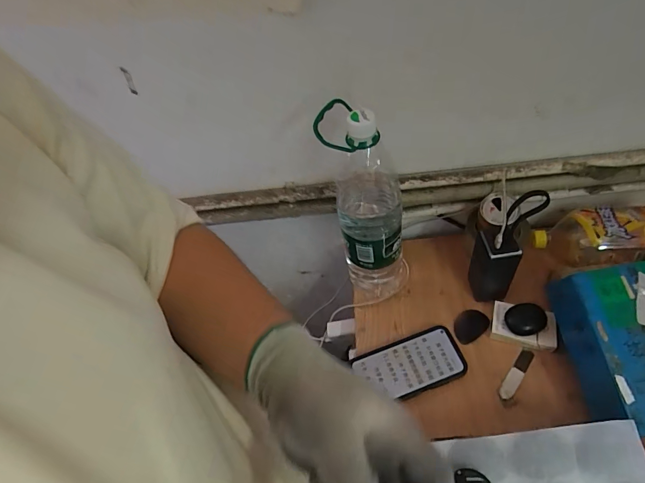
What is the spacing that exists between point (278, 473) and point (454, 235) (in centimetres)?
52.8

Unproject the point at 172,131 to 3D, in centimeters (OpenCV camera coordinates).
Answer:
(-20.1, -15.0, 54.6)

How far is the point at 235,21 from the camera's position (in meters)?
0.419

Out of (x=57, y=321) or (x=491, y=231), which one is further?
(x=491, y=231)

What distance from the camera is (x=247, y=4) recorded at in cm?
41.1

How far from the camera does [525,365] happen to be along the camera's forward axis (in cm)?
53.9

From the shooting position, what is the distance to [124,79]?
49.7 centimetres

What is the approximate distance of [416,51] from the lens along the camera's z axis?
0.394m

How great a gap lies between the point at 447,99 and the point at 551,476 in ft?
1.468

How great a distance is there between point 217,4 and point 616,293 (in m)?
0.575

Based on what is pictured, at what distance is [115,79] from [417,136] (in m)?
0.431

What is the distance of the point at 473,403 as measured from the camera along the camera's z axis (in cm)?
52.1

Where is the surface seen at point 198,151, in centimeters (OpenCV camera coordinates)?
(-17.2, -12.8, 56.4)

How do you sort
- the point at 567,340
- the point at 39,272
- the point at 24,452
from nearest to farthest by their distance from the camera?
the point at 24,452 → the point at 39,272 → the point at 567,340

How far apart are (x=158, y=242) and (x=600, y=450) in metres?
0.463

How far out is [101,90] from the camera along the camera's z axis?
0.519 meters

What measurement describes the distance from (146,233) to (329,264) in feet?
1.780

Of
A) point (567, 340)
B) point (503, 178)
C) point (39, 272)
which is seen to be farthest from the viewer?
point (503, 178)

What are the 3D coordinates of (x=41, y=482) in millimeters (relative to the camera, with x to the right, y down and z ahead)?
(-114, 99, 170)

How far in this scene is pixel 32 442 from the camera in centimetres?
17.1

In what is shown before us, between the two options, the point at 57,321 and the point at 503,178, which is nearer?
the point at 57,321

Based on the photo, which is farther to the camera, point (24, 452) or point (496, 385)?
point (496, 385)

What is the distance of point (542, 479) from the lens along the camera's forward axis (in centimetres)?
36.5
